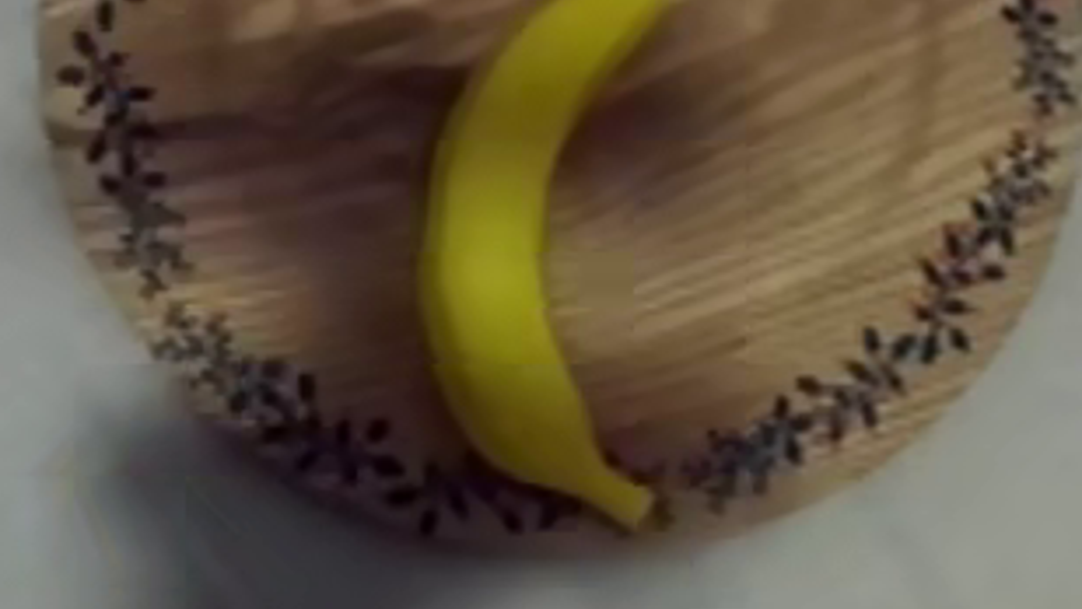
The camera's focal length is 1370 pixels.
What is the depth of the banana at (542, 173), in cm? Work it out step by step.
Physical size ≈ 12.3 cm
Edge pixels: (534, 485), (547, 2)
Apparent size = sqrt((547 - 534)^2 + (485 - 2)^2) = 483 px
Depth = focal length * physical size / apparent size = 1370 * 12.3 / 483 = 34.9 cm
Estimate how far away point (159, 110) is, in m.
0.338
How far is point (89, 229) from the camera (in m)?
0.330
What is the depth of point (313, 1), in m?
0.353
